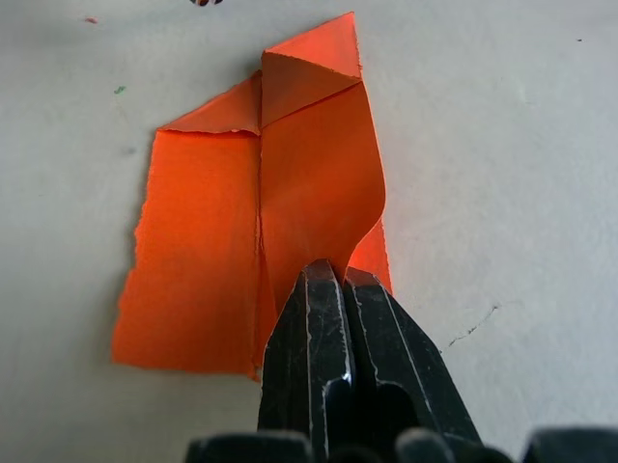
distance from camera to pixel (407, 184)? I need it in centimeters.

13 centimeters

Guess how far pixel (174, 127) is from the lens. I need it in centimeters.

13 centimeters

How far would I have to move to get from pixel (185, 92) to pixel (174, 127) in a straight line? I need it in centimeters.

2 centimeters

am i right that pixel (185, 92) is further from camera than pixel (200, 336)
Yes or no?

yes

Could you estimate how far pixel (606, 297) is from the camera? I need it in centimeters.

12 centimeters

How far away does pixel (9, 266) sit from the point where this was shot? I need it in centimeters.

10 centimeters

Quick one: depth of pixel (608, 292)? I need it in centimeters.

12 centimeters

